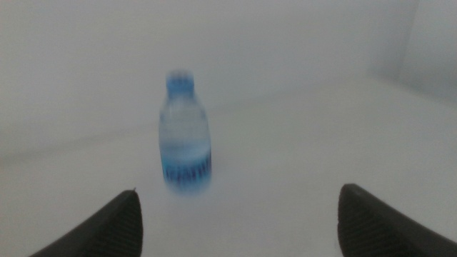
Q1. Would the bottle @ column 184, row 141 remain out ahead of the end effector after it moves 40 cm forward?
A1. No.

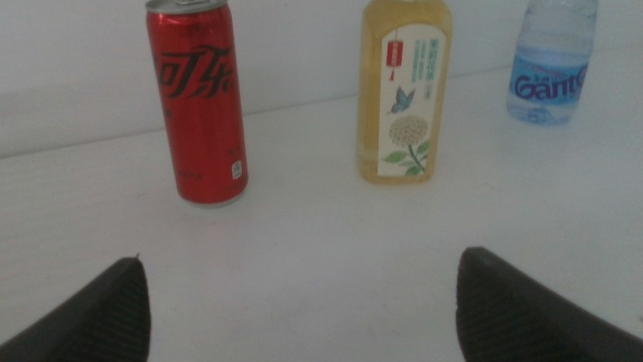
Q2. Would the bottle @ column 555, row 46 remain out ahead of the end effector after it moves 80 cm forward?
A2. No.

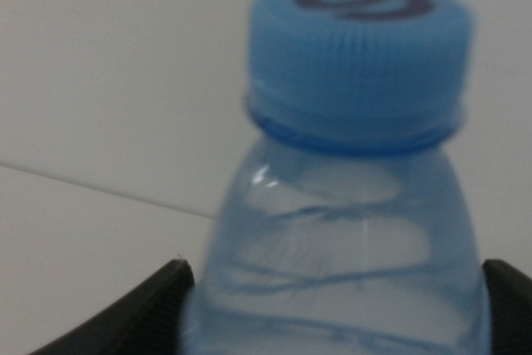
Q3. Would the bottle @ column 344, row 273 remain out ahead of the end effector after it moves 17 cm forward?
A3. No.

